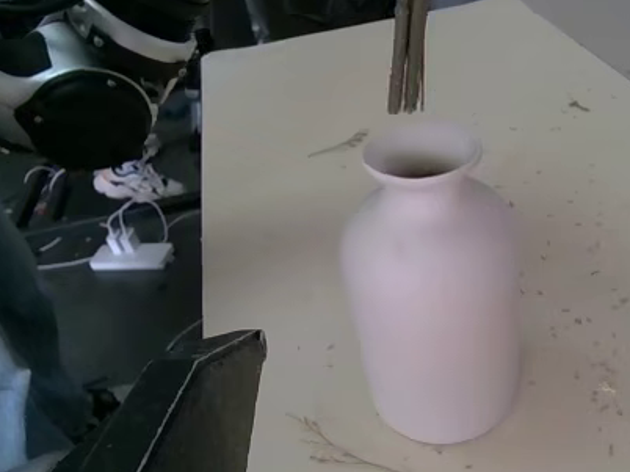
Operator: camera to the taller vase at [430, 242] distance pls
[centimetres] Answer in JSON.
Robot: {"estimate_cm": 23.0}
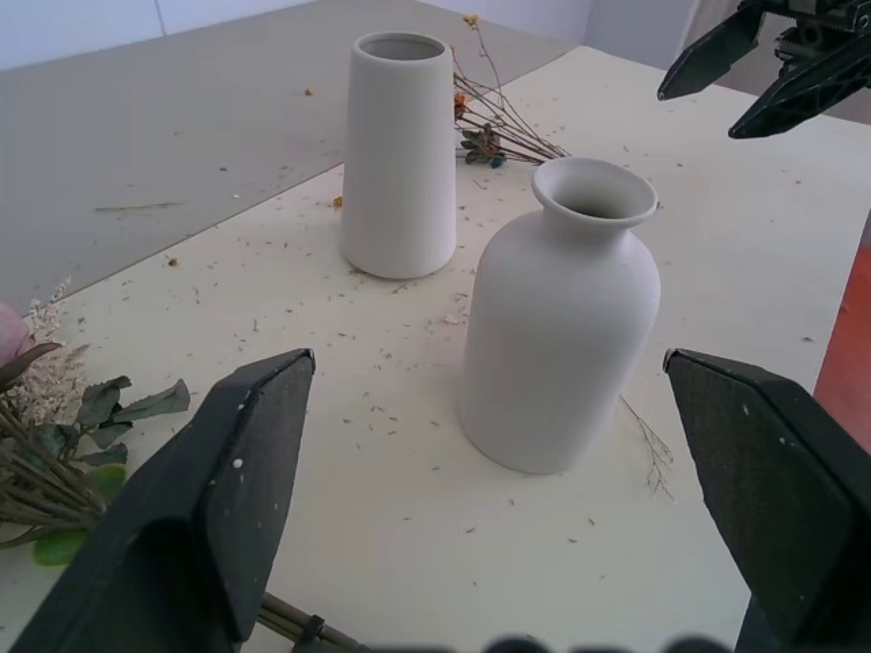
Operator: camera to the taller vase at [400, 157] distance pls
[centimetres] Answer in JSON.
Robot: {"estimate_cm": 30.0}
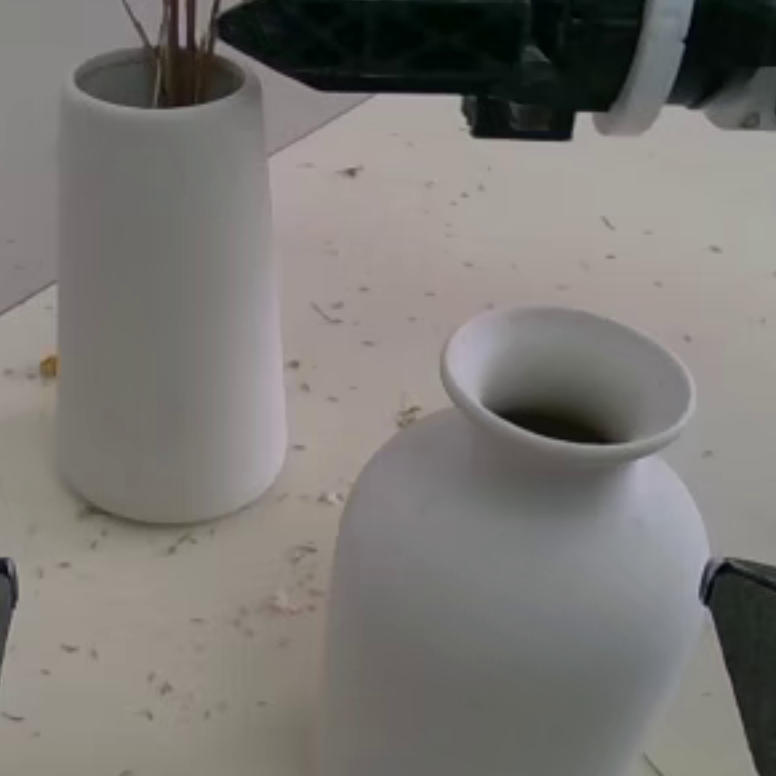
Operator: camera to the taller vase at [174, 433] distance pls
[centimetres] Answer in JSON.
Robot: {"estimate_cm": 32.5}
